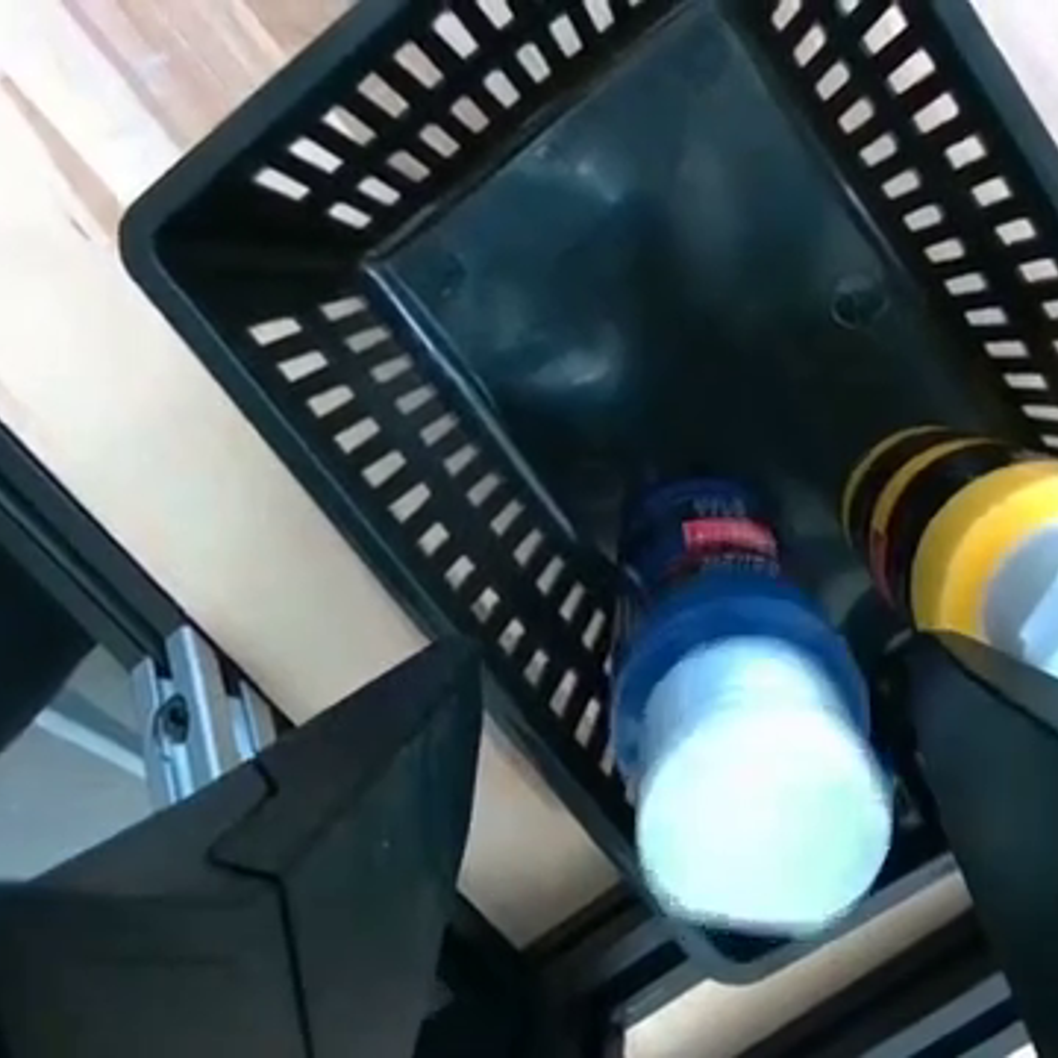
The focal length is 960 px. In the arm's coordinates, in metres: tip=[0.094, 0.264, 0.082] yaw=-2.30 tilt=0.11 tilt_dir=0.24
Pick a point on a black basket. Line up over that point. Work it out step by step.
Black basket: at (580, 245)
Going straight down, the gripper lands at: (724, 686)
Offset right in the image ≈ -0.029 m
Offset up in the image ≈ 0.047 m
Image right, in the arm's axes = (cos(yaw), sin(yaw)) = (cos(-2.30), sin(-2.30)) = (-0.666, -0.746)
Image up, in the arm's axes = (-sin(yaw), cos(yaw)) = (0.746, -0.666)
Move = offset right × image right + offset up × image up = -0.029 × (-0.666, -0.746) + 0.047 × (0.746, -0.666) = (0.054, -0.010) m
Target = tip + move = (0.094, 0.264) + (0.054, -0.010) = (0.148, 0.254) m
Distance to move = √(0.054² + (-0.010)²) = 0.055 m
Already lined up (within 0.02 m)? 0.055 ≥ 0.02, so no
